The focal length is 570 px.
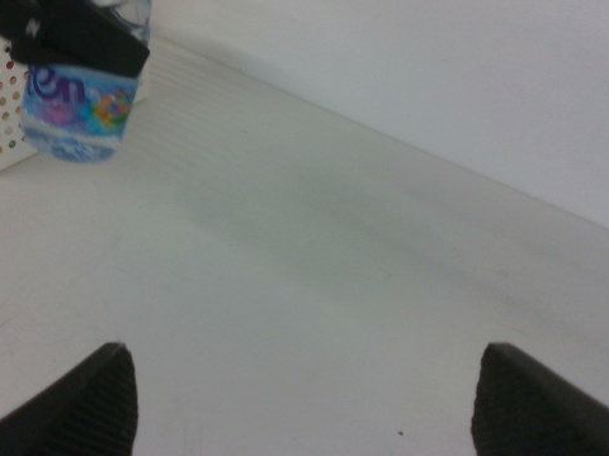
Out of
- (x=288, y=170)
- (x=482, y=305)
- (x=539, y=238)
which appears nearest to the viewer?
(x=482, y=305)

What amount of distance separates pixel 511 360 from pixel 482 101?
54.0cm

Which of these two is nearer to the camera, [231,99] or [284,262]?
[284,262]

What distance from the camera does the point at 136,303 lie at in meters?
0.445

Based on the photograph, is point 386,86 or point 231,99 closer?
point 386,86

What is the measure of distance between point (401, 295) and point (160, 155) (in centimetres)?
30.4

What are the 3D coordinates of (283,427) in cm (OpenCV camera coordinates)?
(-1.4, 13.0, 37.4)

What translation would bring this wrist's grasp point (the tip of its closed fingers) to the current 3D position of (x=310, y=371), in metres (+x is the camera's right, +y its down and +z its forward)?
(0.004, 0.071, 0.293)

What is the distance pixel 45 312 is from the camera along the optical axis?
429mm

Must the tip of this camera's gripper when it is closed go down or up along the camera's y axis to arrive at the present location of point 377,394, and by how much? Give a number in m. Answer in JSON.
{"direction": "down", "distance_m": 0.084}

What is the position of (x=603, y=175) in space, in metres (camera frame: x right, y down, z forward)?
(0.286, -0.050, 0.571)

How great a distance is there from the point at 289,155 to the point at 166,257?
0.212 meters

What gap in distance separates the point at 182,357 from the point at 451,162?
397mm

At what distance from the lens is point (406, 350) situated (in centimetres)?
43.8

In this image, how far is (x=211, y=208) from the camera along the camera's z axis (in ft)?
1.810

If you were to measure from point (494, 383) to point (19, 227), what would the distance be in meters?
0.489

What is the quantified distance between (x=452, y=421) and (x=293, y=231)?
0.220 meters

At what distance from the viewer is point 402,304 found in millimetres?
477

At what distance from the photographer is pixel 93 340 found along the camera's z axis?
413 mm

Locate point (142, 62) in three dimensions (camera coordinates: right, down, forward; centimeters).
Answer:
(-9.5, -9.7, 33.2)

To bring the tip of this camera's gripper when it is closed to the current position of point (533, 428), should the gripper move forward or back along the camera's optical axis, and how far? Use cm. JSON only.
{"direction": "back", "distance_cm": 2.2}

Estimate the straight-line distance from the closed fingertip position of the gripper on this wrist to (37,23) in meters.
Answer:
0.251

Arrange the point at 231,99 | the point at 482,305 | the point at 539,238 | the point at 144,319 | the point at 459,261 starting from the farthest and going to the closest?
the point at 231,99 → the point at 539,238 → the point at 459,261 → the point at 482,305 → the point at 144,319

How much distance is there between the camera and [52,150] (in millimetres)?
345

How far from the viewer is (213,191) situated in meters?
0.573

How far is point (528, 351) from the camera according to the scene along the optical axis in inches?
17.75
